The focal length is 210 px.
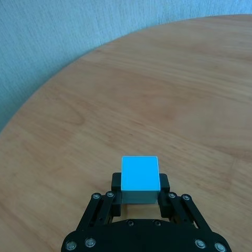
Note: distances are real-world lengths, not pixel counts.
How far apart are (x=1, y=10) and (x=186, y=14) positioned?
12.92 inches

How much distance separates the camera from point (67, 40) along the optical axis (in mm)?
335

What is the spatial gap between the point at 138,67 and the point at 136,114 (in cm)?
9.5

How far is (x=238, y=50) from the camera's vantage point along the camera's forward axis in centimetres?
29.9

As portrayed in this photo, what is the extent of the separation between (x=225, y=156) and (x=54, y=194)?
0.169 meters

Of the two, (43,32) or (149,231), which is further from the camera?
(43,32)

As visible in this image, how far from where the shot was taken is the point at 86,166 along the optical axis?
0.698ft

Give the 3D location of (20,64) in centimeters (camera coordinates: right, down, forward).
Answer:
(-16.6, -9.7, 32.4)

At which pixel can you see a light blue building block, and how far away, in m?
(140, 176), 0.164 m

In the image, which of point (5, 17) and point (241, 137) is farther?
point (5, 17)

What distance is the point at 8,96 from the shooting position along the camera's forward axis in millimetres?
345

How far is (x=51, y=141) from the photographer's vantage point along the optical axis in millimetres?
242

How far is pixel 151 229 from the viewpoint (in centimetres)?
10.2

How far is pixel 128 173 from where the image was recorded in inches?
6.52

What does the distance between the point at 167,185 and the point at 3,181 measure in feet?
0.560

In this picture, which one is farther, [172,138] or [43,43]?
[43,43]

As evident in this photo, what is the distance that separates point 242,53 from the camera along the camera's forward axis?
0.964 ft

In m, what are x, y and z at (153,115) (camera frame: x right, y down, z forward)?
(0.033, -0.013, 0.244)
